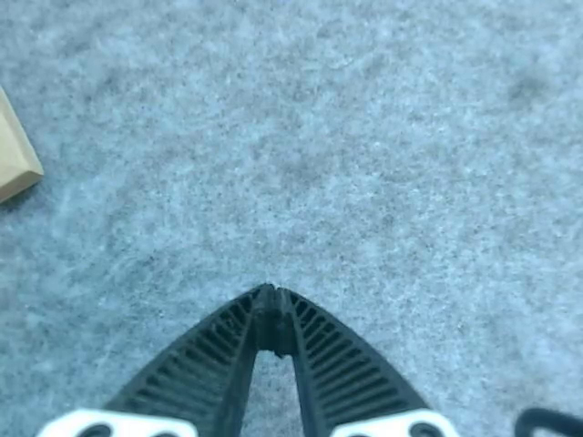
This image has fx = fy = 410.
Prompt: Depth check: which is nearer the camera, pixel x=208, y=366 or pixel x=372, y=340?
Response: Pixel x=208, y=366.

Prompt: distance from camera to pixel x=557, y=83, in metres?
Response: About 0.141 m.

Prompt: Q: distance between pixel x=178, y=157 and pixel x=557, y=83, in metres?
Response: About 0.133 m.

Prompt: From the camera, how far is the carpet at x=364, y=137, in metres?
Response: About 0.141 m.

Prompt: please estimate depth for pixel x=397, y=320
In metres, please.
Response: About 0.133 m.

